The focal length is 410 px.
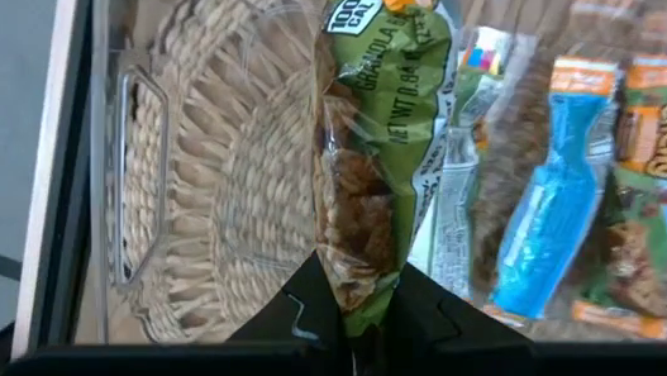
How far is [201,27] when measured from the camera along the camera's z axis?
20.5 centimetres

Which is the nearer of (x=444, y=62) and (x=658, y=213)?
(x=444, y=62)

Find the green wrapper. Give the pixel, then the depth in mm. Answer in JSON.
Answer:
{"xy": [358, 298], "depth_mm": 73}

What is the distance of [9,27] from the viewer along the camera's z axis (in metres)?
1.05

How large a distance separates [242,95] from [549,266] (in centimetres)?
17.6

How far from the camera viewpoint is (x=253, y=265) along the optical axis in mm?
245

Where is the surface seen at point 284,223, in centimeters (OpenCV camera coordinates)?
(-2.9, 2.0, 23.5)

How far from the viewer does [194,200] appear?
23.5cm

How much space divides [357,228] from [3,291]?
1.69 metres

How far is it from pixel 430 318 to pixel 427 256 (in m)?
0.14

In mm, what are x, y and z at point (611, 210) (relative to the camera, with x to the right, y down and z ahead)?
(135, 11, 203)

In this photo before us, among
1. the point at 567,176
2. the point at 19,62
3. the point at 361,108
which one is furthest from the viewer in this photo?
the point at 19,62

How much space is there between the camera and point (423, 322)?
6.4 centimetres

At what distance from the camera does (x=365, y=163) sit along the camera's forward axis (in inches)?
2.77

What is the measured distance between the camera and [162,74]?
0.21 meters

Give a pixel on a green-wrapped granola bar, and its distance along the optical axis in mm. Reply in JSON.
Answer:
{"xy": [381, 143], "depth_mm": 70}

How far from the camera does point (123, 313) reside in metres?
0.26

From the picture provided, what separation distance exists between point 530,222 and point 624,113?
65 mm
